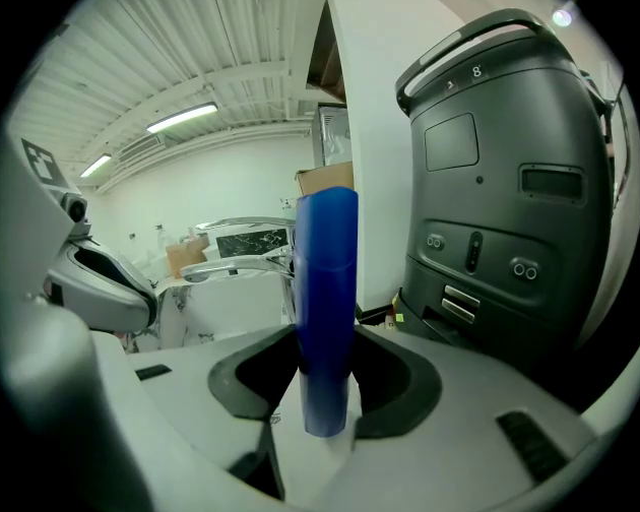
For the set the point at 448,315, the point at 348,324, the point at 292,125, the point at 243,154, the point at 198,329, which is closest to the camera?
the point at 348,324

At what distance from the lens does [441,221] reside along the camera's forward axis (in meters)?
0.33

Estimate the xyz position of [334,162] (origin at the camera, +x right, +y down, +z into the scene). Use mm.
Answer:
(135, -883, 1297)

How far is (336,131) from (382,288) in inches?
57.09

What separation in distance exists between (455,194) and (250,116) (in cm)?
353.5

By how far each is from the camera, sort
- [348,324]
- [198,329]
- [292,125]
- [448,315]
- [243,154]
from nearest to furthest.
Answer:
[348,324]
[448,315]
[198,329]
[292,125]
[243,154]

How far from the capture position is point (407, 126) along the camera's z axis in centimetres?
49.4

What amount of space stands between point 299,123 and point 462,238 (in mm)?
3242

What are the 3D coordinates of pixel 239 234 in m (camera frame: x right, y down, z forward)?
(-0.415, -0.110, 0.733)

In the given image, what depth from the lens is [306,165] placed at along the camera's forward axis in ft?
9.54

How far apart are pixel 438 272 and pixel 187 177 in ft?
13.60

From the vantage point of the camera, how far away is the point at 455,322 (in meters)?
0.30

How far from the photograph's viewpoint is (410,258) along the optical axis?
47.8 cm

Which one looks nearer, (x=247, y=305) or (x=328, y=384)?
(x=328, y=384)

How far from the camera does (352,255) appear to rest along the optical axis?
67 millimetres

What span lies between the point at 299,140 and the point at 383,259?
3.25m

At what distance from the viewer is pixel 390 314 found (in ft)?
2.39

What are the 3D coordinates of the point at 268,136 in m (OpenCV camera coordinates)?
(-1.039, -2.367, 2.504)

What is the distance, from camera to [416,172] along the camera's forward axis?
38.7 centimetres

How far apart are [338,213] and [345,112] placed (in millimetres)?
1803

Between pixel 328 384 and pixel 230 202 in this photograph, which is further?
pixel 230 202

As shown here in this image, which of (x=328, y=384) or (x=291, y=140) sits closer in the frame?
(x=328, y=384)

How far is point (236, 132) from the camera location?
2164 millimetres
